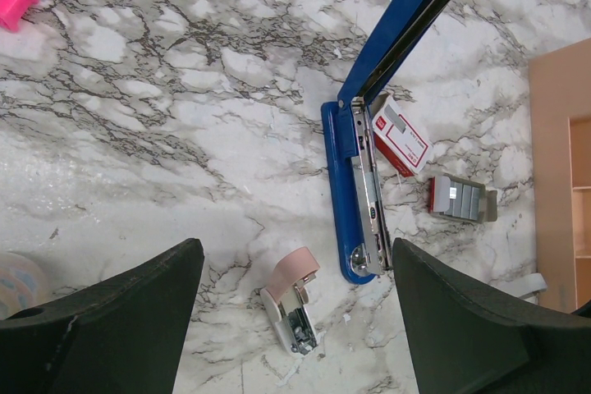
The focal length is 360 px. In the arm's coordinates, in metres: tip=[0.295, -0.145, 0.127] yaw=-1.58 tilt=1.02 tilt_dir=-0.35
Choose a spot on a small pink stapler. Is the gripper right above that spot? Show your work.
Small pink stapler: at (289, 271)
Spot straight below the gripper: (221, 236)
Error right in the image ≈ 0.022 m
Error up in the image ≈ -0.018 m
Image right, in the arm's axes = (cos(yaw), sin(yaw)) = (cos(-1.58), sin(-1.58)) = (-0.009, -1.000)
Image up, in the arm's axes = (-sin(yaw), cos(yaw)) = (1.000, -0.009)
Move = error right × image right + error up × image up = 0.022 × (-0.009, -1.000) + (-0.018) × (1.000, -0.009) = (-0.018, -0.022) m
New position = tip + move = (0.295, -0.145) + (-0.018, -0.022) = (0.277, -0.167) m
Distance to move = √((-0.018)² + (-0.022)²) = 0.028 m
Lined up (within 0.02 m)? 0.028 ≥ 0.02, so no
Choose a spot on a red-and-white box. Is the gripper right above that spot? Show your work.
Red-and-white box: at (403, 144)
Spot straight below the gripper: (221, 236)
Error right in the image ≈ 0.153 m
Error up in the image ≈ 0.078 m
Image right, in the arm's axes = (cos(yaw), sin(yaw)) = (cos(-1.58), sin(-1.58)) = (-0.009, -1.000)
Image up, in the arm's axes = (-sin(yaw), cos(yaw)) = (1.000, -0.009)
Move = error right × image right + error up × image up = 0.153 × (-0.009, -1.000) + 0.078 × (1.000, -0.009) = (0.077, -0.154) m
New position = tip + move = (0.295, -0.145) + (0.077, -0.154) = (0.372, -0.299) m
Distance to move = √(0.077² + (-0.154)²) = 0.172 m
Lined up (within 0.02 m)? 0.172 ≥ 0.02, so no
